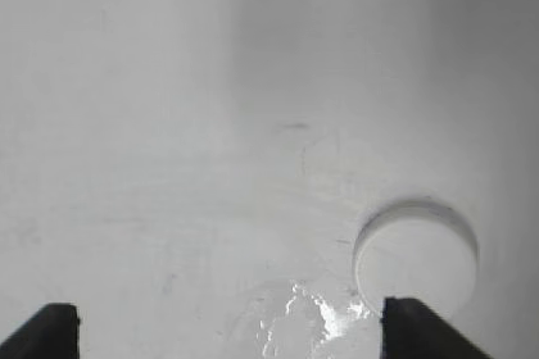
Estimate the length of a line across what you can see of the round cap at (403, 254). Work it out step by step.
Real size ~ 4.0 cm
Edge pixels: (353, 252), (478, 259)
Size in the image = sqrt((478 - 353)**2 + (259 - 252)**2) = 125 px
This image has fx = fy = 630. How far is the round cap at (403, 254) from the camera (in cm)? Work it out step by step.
Distance from the camera = focal length * real size / size in the image = 630 * 4.0 / 125 = 20.2 cm
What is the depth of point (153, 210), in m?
0.236
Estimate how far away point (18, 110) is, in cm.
23.6
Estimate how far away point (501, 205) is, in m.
0.202
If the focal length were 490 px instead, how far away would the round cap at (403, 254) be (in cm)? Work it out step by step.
Distance from the camera = focal length * real size / size in the image = 490 * 4.0 / 125 = 15.7 cm
